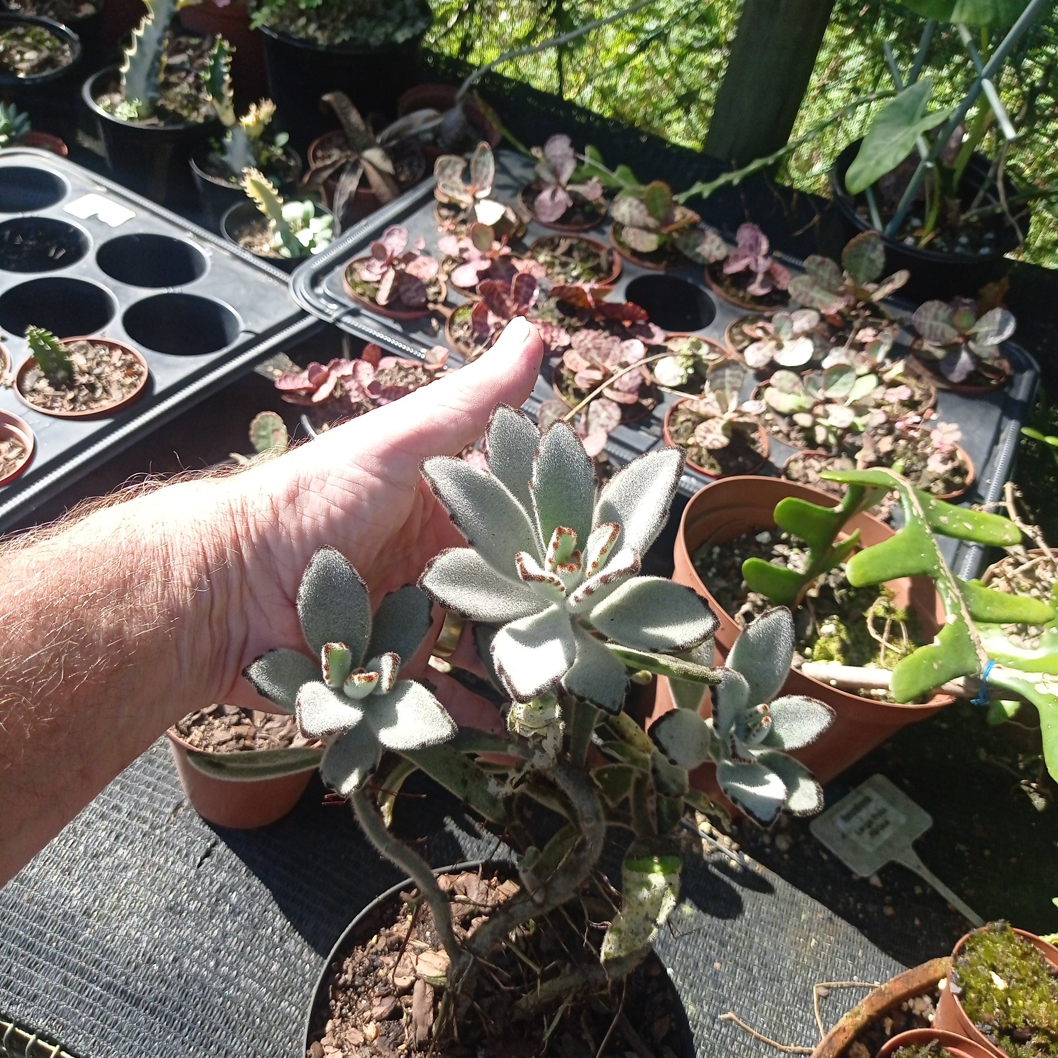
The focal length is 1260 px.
1. Tell me the actual length of the empty tray cell @ <182, 324>.
61 mm
2. Give me the depth of the black seedling tray @ <640, 284>.
651 mm
3. what depth is the fuzzy succulent plant @ <561, 560> at
346 mm
